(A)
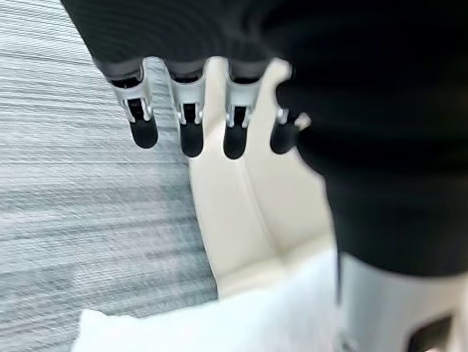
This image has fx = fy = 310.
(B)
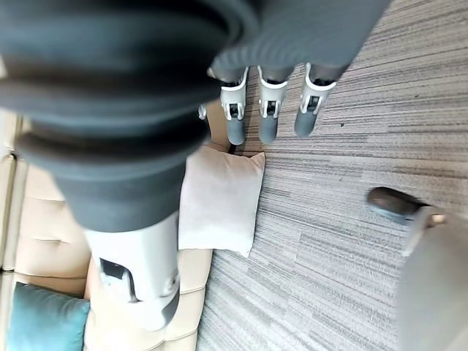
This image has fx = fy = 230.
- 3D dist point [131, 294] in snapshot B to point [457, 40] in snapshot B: 74.5 centimeters
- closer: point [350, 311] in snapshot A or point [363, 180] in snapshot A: point [363, 180] in snapshot A
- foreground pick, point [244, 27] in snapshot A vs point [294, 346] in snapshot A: point [244, 27] in snapshot A
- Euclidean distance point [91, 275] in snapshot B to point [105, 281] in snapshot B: 92.1 centimeters
